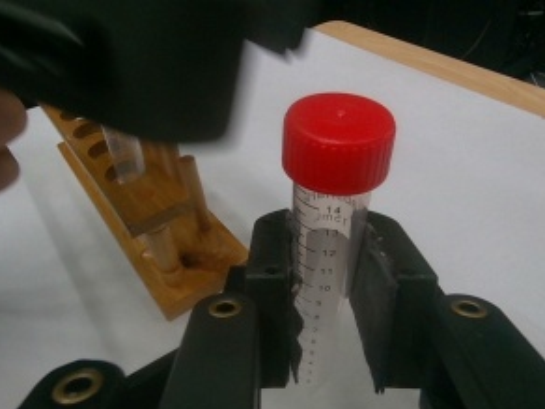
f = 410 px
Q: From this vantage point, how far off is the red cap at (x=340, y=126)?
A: approx. 0.066 m
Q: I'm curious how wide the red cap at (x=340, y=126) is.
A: approx. 0.018 m
